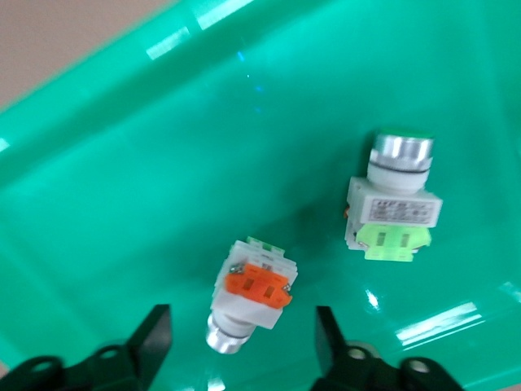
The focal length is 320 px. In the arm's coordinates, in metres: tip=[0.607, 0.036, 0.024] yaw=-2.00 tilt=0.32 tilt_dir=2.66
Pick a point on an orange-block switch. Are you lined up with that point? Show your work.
Orange-block switch: pixel (251, 289)
Spot straight below the gripper: (243, 318)
Error right in the picture ≈ 0.005 m
Error up in the picture ≈ 0.018 m
Picture right, in the arm's axes = (cos(yaw), sin(yaw)) = (cos(-2.00), sin(-2.00)) = (-0.416, -0.909)
Picture up, in the arm's axes = (-sin(yaw), cos(yaw)) = (0.909, -0.416)
Move = error right × picture right + error up × picture up = 0.005 × (-0.416, -0.909) + 0.018 × (0.909, -0.416) = (0.014, -0.012) m
Goal = tip + move = (0.607, 0.036) + (0.014, -0.012) = (0.621, 0.024) m
Length of the move = √(0.014² + (-0.012)²) = 0.018 m
Lined up (within 0.02 m)? 0.018 < 0.02, so yes
